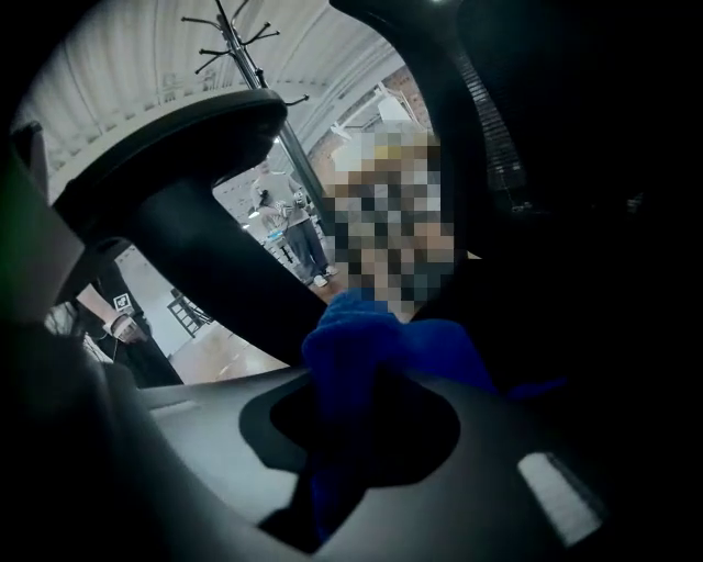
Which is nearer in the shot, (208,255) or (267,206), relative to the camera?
(208,255)

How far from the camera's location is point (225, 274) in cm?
9.2

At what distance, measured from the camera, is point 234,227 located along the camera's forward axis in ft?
0.305

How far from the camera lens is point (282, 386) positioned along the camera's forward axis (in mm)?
64

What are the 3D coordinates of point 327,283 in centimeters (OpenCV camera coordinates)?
(-28.6, 5.7, 183.4)

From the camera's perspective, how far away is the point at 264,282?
107 millimetres

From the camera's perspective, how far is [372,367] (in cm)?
9.4

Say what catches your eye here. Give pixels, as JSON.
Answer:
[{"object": "blue cloth", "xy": [368, 340]}]

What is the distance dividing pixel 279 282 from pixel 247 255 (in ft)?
0.095

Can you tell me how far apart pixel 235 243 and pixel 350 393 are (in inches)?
4.68

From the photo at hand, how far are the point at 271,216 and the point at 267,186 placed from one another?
0.334 metres

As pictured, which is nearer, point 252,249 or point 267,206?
point 252,249

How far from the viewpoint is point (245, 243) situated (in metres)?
0.098

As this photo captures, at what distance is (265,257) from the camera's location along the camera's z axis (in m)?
0.106

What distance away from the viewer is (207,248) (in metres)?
0.084

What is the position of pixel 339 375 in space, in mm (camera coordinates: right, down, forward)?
(-8, 57, 89)
